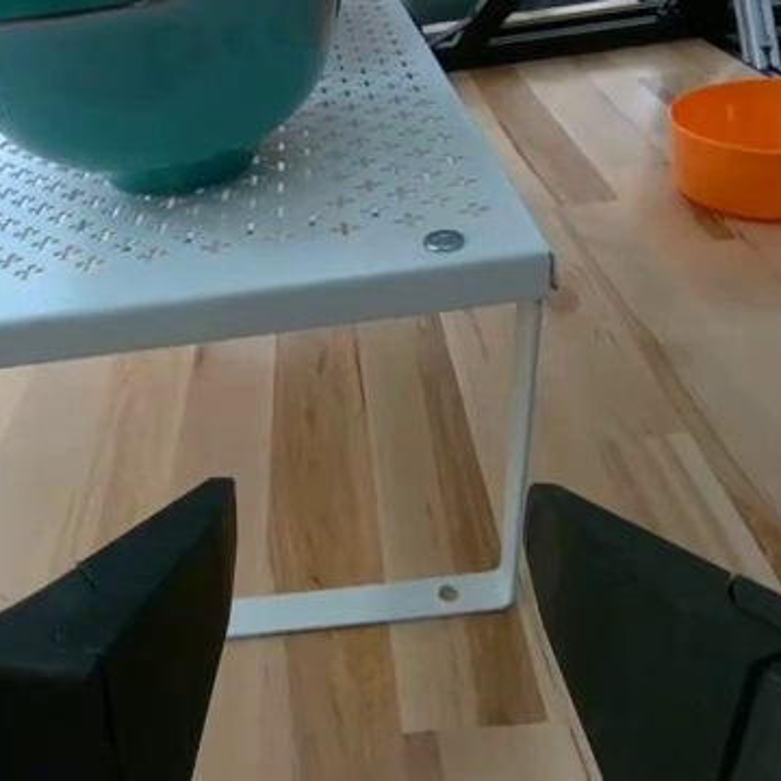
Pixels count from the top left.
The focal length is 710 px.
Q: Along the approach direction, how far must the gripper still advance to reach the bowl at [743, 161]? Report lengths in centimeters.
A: 31cm.
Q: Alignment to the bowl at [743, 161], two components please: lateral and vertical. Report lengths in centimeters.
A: Right by 22cm, then up by 5cm.
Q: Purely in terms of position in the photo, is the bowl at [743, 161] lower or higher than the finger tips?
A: Higher.
